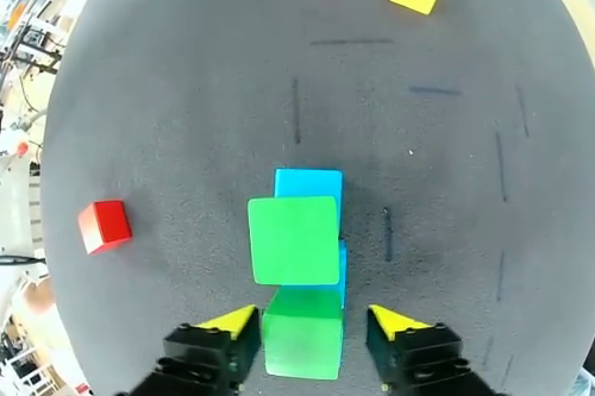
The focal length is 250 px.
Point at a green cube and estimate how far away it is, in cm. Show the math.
Pixel: (294, 230)
Edges: (292, 198), (294, 285)
Size in the image = √((294 − 292)² + (285 − 198)²) = 87 px
Real size ≈ 2.9 cm
Distance = focal length × real size / size in the image = 250 × 2.9 / 87 = 8.3 cm
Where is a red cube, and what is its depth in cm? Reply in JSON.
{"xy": [106, 233], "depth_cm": 12.3}
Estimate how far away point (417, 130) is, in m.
0.131
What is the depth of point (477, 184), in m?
0.132
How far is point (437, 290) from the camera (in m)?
0.139
